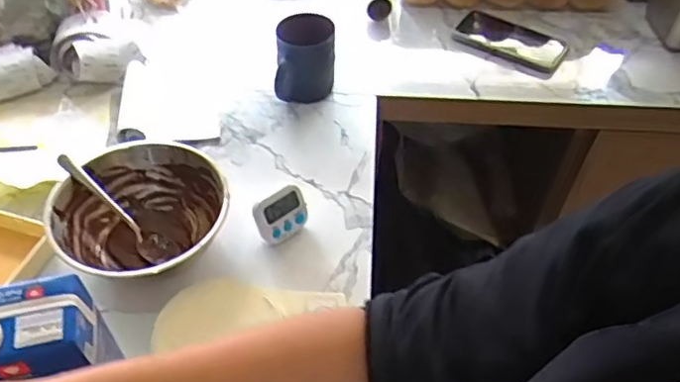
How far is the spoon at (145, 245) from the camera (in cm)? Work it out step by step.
Edges: (58, 163), (169, 259)
Real size across the line of sight ≈ 16.3 cm
Apparent size = √((169 − 58)² + (259 − 163)²) = 147 px
Focal length ≈ 590 px
Depth = focal length × real size ÷ apparent size = 590 × 16.3 ÷ 147 = 65.4 cm
